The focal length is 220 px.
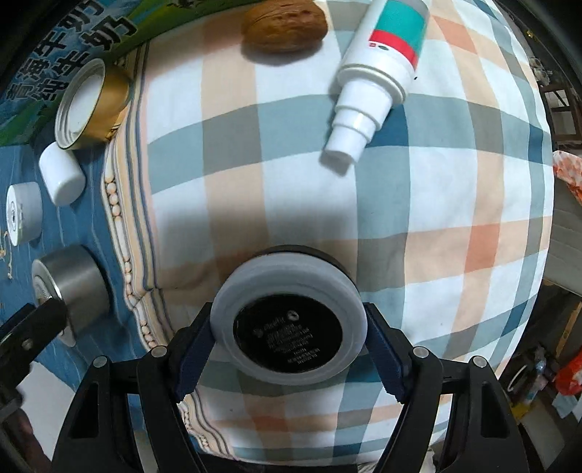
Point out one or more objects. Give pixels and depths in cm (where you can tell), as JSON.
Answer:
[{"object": "walnut", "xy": [286, 27]}, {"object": "white tube", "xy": [378, 76]}, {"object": "checked cloth", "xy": [418, 203], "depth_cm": 9.7}, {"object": "round white jar", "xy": [288, 323], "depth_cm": 8.8}]

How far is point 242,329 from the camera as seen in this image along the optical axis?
8.9 cm

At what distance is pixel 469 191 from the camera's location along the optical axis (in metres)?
0.092

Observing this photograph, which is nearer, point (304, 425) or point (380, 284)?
point (380, 284)

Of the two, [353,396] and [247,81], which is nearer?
[247,81]

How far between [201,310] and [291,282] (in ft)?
0.155

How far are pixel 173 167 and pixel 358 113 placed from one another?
0.302ft

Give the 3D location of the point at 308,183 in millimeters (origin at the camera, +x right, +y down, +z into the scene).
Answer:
(9, -29, 99)

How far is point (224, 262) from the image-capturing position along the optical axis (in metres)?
0.112

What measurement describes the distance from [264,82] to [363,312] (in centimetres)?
11.5

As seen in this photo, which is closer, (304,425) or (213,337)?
(213,337)

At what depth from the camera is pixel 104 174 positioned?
4.02 inches

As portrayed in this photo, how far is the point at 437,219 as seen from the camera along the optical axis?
0.099 m

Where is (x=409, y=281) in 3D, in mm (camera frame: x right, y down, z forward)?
(65, 19, 108)

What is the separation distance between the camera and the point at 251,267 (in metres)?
0.086

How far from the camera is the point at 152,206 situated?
10.7 centimetres

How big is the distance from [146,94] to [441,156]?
16.8cm

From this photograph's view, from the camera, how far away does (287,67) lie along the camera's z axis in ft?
0.276
